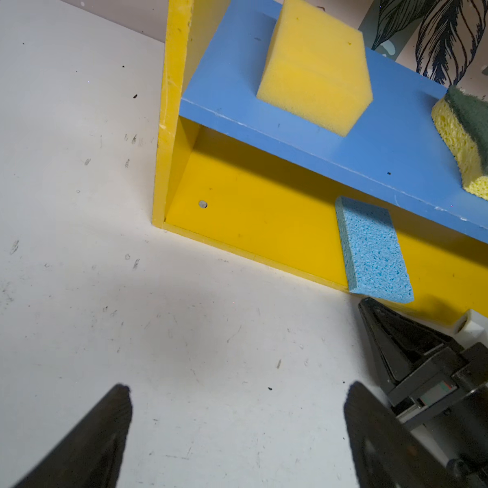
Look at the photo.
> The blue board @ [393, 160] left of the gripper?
No.
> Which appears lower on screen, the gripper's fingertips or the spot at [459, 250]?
In the image, the gripper's fingertips appear lower than the spot at [459, 250].
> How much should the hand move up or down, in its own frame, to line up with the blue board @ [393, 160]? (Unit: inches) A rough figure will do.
The up/down offset of the blue board @ [393, 160] from the tool axis, in gripper coordinates, is 2 in up.
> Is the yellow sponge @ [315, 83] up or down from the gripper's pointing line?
For pointing at the yellow sponge @ [315, 83], the required vertical shift in the gripper's own frame is up.
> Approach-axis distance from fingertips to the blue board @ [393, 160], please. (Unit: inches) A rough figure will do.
6 in along the approach axis.
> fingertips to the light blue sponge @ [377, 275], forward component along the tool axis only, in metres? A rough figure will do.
Approximately 0.19 m.
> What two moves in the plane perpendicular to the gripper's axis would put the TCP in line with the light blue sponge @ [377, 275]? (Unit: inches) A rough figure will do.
Shift 6 in to the right and 3 in down.
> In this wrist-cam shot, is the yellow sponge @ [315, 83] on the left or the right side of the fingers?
The yellow sponge @ [315, 83]? right.
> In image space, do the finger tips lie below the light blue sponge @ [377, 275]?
Yes.
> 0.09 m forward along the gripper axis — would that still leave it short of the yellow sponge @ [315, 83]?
Yes.
